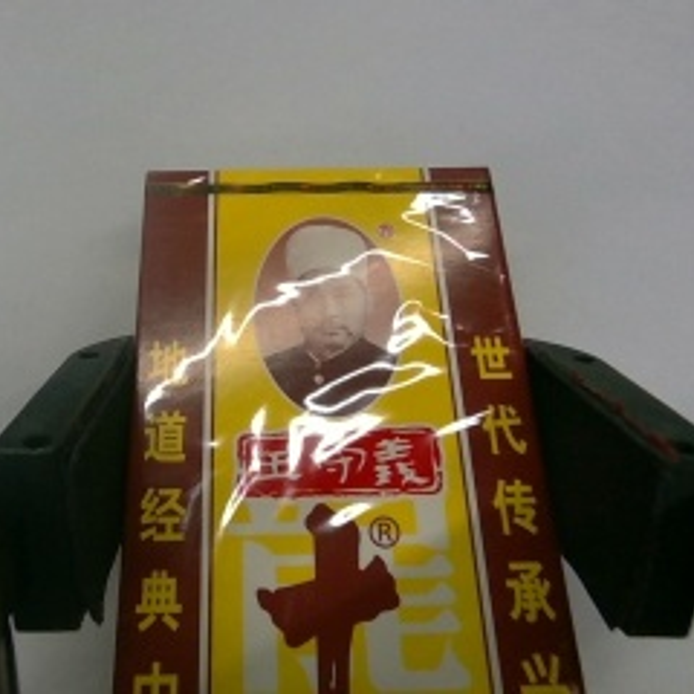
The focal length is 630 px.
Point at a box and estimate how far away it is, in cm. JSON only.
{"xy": [339, 556], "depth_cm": 7.2}
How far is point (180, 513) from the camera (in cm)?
7.5
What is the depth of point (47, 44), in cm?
14.9
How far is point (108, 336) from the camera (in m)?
0.120
